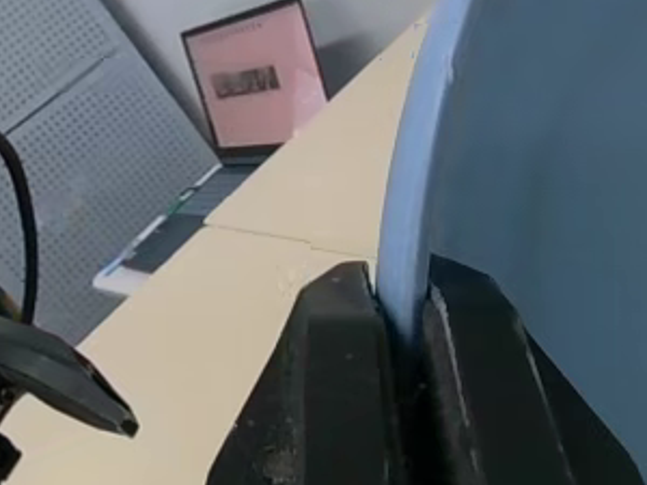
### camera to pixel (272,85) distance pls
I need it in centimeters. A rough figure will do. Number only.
107

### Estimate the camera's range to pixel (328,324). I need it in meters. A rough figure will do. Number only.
0.08

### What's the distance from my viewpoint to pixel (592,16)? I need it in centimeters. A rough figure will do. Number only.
13

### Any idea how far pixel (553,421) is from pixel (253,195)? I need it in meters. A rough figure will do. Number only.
0.71

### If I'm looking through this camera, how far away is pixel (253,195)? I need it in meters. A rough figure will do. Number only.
0.77

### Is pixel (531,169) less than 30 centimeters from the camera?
yes

